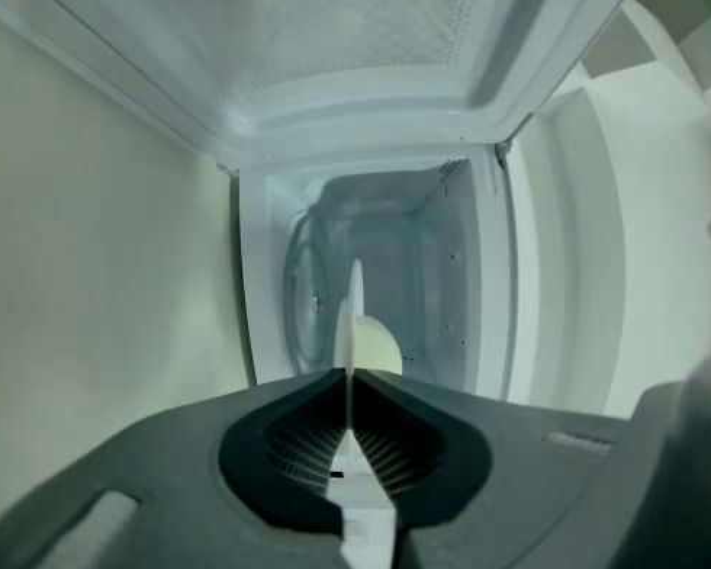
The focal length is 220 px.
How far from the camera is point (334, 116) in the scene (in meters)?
0.119

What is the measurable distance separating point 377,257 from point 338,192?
16.3 centimetres

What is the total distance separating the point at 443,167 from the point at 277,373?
249mm

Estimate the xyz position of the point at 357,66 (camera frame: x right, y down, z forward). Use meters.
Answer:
(0.002, -0.116, 0.084)

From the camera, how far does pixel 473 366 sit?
0.186m

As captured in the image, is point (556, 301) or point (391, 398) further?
point (556, 301)

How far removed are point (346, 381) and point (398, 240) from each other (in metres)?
0.354

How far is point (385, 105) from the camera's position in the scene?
0.362ft

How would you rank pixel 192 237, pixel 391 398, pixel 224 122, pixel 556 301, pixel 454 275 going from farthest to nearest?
pixel 556 301, pixel 454 275, pixel 192 237, pixel 224 122, pixel 391 398

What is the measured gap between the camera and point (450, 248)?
287mm

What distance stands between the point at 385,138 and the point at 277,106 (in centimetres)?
7.9

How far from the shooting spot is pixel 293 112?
0.114 metres

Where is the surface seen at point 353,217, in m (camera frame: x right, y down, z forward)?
(-0.004, -0.132, 0.412)

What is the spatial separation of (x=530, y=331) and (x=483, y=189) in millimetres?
134

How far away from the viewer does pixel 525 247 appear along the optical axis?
0.520 feet

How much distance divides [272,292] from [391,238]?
0.291m

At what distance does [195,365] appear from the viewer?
0.490 ft

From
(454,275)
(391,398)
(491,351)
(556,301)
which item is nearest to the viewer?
(391,398)

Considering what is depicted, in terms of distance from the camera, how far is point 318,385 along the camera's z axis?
0.094 metres

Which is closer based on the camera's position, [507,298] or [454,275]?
[507,298]

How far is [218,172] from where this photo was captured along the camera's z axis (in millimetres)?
167

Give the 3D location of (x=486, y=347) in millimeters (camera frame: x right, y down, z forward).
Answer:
(114, 57, 173)
